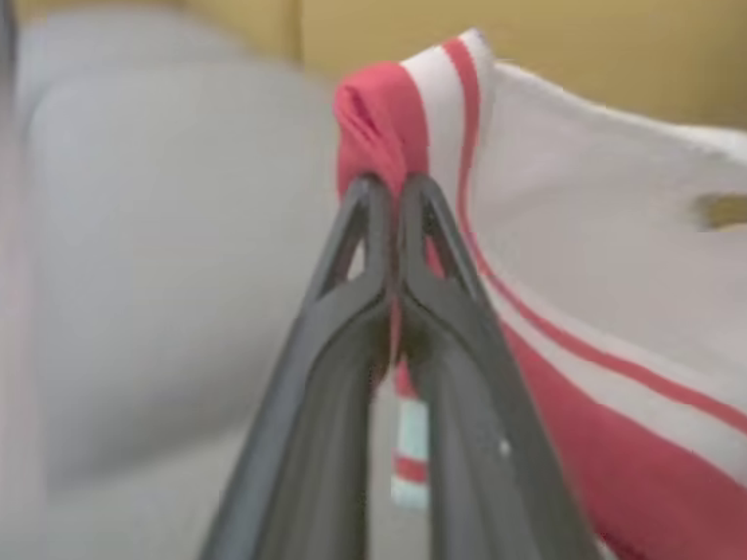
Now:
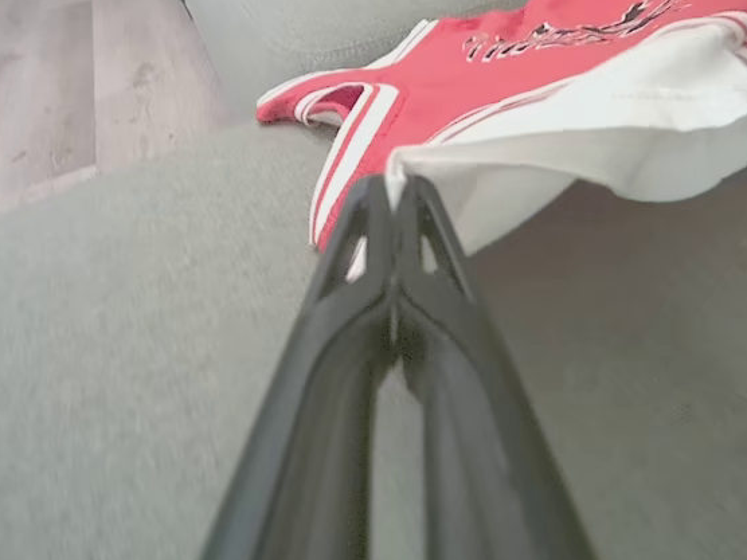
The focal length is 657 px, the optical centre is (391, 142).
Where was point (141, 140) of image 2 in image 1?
out of view
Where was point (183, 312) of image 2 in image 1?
out of view
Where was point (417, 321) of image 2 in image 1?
on the gripper
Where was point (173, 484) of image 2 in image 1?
out of view
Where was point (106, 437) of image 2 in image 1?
out of view
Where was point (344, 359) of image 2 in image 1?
on the gripper
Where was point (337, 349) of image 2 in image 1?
on the gripper
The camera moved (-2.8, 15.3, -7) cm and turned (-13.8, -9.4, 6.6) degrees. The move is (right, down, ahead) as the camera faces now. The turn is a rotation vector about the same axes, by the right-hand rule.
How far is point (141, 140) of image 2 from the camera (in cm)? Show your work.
Same point in image 1: out of view, so can't triangulate
Depth by eye ≈ 123.1 cm
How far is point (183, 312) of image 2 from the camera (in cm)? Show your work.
Same point in image 1: out of view, so can't triangulate
Depth by eye ≈ 26.7 cm
